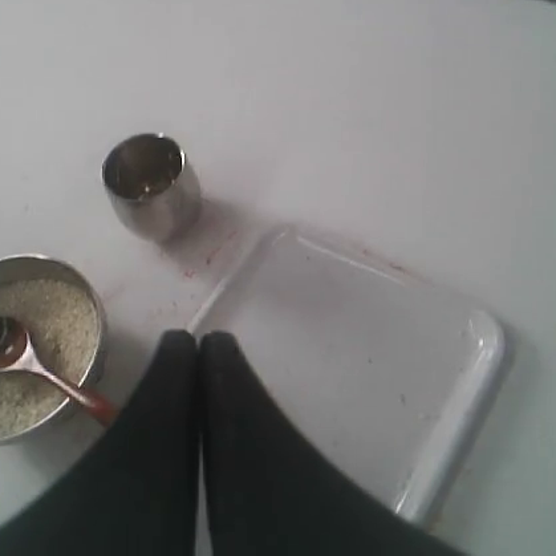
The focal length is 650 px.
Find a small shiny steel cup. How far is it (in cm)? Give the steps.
Location: (163, 207)
Edge pixels: (128, 138), (176, 235)
Size in pixels = √((176 - 128)² + (235 - 138)²) = 108 px
Real size ≈ 9.4 cm
Depth = focal length × real size / size in pixels = 650 × 9.4 / 108 = 56.6 cm
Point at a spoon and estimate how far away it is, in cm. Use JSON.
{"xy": [1, 347], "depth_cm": 49.6}
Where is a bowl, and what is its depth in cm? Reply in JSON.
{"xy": [4, 271], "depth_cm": 52.3}
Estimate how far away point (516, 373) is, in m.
0.455
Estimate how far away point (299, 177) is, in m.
0.581
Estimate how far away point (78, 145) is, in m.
0.658
